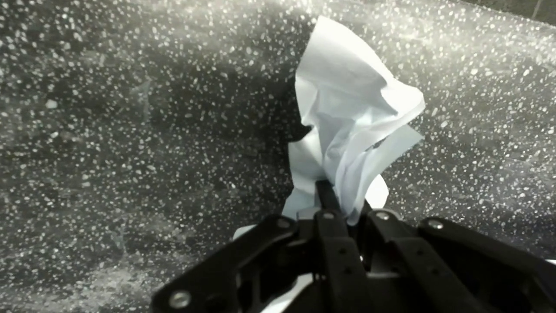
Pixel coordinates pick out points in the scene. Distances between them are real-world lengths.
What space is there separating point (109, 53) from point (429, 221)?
0.17m

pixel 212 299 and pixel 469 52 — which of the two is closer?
pixel 212 299

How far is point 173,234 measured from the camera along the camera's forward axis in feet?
0.63

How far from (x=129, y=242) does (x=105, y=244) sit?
14mm

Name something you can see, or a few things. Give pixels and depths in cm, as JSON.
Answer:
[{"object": "crumpled white tissue", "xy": [351, 100], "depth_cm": 14.9}]

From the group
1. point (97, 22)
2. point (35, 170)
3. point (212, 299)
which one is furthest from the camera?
point (35, 170)

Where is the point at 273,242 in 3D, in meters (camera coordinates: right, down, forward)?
(-0.002, 0.029, 0.109)

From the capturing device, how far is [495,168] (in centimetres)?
19.9

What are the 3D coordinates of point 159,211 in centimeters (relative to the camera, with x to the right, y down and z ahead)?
(-7.1, 3.1, 18.7)

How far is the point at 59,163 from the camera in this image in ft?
0.57

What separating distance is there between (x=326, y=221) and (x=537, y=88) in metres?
0.16

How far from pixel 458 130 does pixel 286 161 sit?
103 millimetres

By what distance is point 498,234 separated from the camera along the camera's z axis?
215 millimetres

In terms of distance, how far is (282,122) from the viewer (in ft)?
0.58

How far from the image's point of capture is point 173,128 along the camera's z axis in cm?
17.3

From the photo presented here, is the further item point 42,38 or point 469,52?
point 469,52

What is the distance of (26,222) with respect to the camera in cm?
18.3

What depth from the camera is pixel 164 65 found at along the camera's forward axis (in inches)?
6.38
